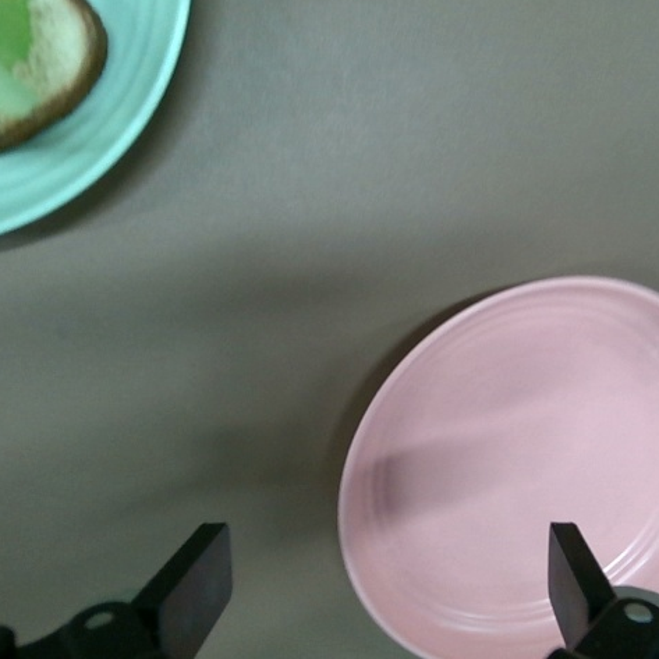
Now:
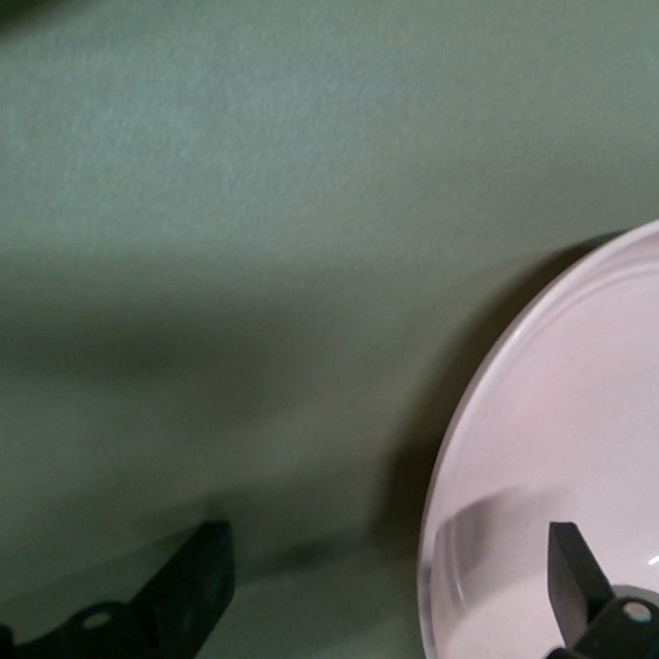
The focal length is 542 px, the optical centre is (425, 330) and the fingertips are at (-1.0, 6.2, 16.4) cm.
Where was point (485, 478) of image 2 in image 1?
[401, 439]
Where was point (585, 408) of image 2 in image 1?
[484, 399]
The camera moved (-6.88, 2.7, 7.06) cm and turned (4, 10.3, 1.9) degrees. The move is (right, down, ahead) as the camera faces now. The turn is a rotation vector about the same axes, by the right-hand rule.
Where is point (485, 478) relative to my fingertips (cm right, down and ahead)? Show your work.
Match in image 1: (401, 439)
Lens distortion: small
With the camera's turn undone = (401, 439) rotated by (-4, -10.3, -1.9) degrees = (305, 485)
Disparity in x = 305 − 485 = -180 px
Pixels from centre = 305 − 425 = -120 px
Depth = (focal length × move right − pixels from centre × move ahead) / disparity = (542 × (-6.88) − (-120) × 7.06) / (-180) = (-3728.96 − (-847.2)) / (-180) = -2881.76 / (-180) = 16.0 cm
Right of the camera = (x − centre x) × depth / focal length = (485 − 425) × 16.0 / 542 = 1.8 cm
Down from the camera = (y − centre y) × depth / focal length = (478 − 330) × 16.0 / 542 = 4.4 cm
Offset = (right, down, depth) − fingertips = (1.8, 4.4, 16.0) − (-1.0, 6.2, 16.4) = (2.8, -1.8, -0.4) cm
If I closed now, would that point be between the fingertips? no
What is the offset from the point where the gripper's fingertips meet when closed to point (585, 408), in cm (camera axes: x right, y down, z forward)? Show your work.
Match in image 1: (484, 399)
Lens distortion: small
With the camera's turn undone = (484, 399) rotated by (-4, -10.3, -1.9) degrees = (389, 437)
Disparity in x = 389 − 585 = -196 px
Pixels from centre = 389 − 425 = -36 px
Depth = (focal length × move right − pixels from centre × move ahead) / disparity = (542 × (-6.88) − (-36) × 7.06) / (-196) = (-3728.96 − (-254.16)) / (-196) = -3474.8 / (-196) = 17.7 cm
Right of the camera = (x − centre x) × depth / focal length = (585 − 425) × 17.7 / 542 = 5.2 cm
Down from the camera = (y − centre y) × depth / focal length = (408 − 330) × 17.7 / 542 = 2.5 cm
Offset = (right, down, depth) − fingertips = (5.2, 2.5, 17.7) − (-1.0, 6.2, 16.4) = (6.2, -3.7, 1.3) cm
If I closed now, would that point be between the fingertips? no
